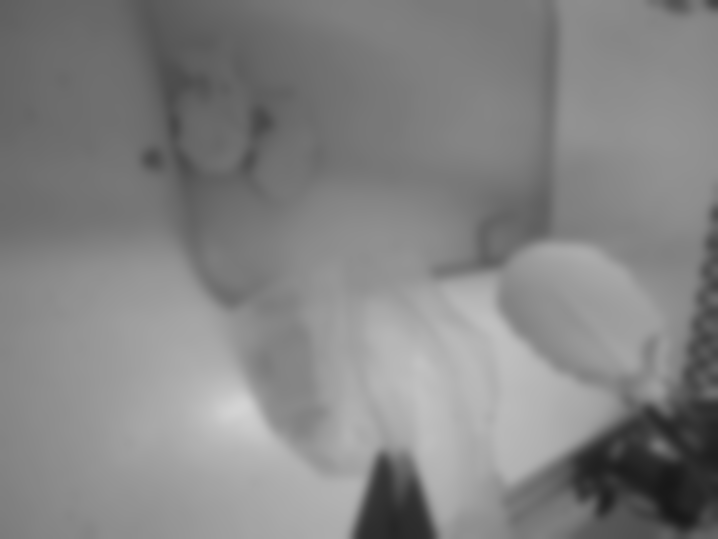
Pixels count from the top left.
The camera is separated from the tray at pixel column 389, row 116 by 0.226 meters.
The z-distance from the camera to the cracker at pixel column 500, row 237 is 0.272 meters.
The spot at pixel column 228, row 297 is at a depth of 0.193 meters.
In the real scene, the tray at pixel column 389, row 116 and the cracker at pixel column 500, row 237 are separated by 0.140 meters, point to point.
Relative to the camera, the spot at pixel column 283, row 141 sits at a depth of 0.185 meters.
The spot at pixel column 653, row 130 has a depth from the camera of 0.388 meters.
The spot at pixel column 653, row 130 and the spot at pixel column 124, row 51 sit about 0.560 meters from each other.
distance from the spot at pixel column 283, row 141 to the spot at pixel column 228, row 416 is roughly 0.169 meters
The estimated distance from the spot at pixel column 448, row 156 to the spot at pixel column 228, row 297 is 0.196 meters.
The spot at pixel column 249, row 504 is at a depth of 0.214 meters.
